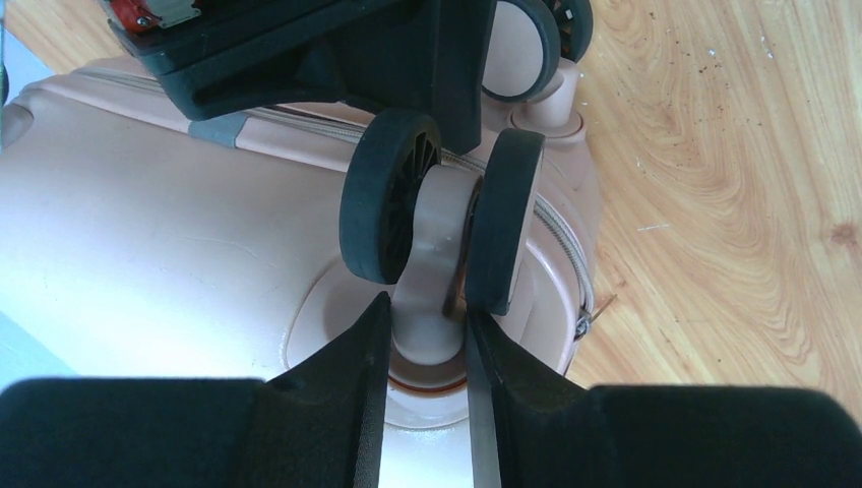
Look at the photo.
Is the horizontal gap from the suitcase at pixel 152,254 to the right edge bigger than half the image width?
Yes

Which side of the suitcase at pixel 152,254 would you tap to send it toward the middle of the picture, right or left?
Left

